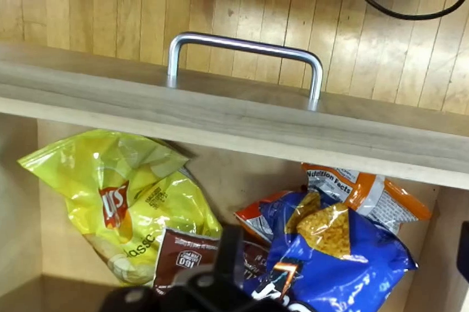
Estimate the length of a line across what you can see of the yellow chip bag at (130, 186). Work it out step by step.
Physical span ≈ 10.2 cm
Edge pixels: (79, 231), (174, 150)
Span in the image = √((174 − 79)² + (231 − 150)²) = 125 px
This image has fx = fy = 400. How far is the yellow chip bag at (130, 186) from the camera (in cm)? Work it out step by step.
Depth = focal length × physical span / span in the image = 400 × 10.2 / 125 = 32.6 cm
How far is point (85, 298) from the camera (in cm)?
38.9
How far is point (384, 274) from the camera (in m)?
0.262
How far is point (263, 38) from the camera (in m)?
0.954
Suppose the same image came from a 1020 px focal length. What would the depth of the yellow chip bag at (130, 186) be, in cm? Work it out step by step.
Depth = focal length × physical span / span in the image = 1020 × 10.2 / 125 = 83.2 cm
